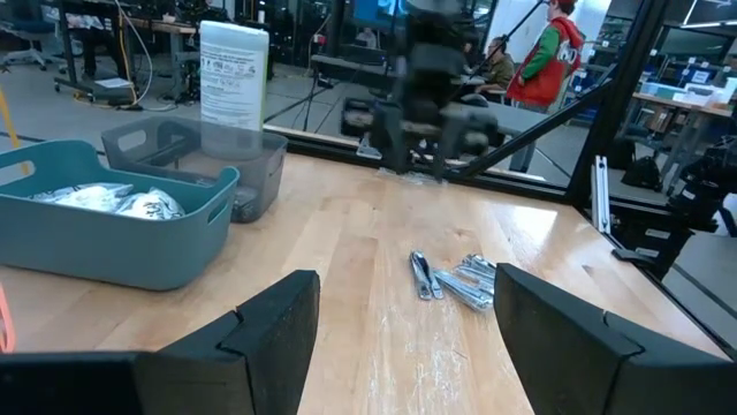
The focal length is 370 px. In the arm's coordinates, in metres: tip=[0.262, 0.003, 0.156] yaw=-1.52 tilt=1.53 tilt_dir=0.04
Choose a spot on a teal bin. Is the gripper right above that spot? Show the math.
Teal bin: pixel (81, 242)
Where the gripper would land: below the image
Gap right in the image ≈ -0.227 m
Gap up in the image ≈ 0.169 m
Image right, in the arm's axes = (cos(yaw), sin(yaw)) = (cos(-1.52), sin(-1.52)) = (0.051, -0.999)
Image up, in the arm's axes = (-sin(yaw), cos(yaw)) = (0.999, 0.051)
Move = gap right × image right + gap up × image up = -0.227 × (0.051, -0.999) + 0.169 × (0.999, 0.051) = (0.157, 0.235) m
New position = tip + move = (0.262, 0.003) + (0.157, 0.235) = (0.419, 0.238) m
Distance to move = √(0.157² + 0.235²) = 0.283 m
Lined up (within 0.02 m)? 0.283 ≥ 0.02, so no
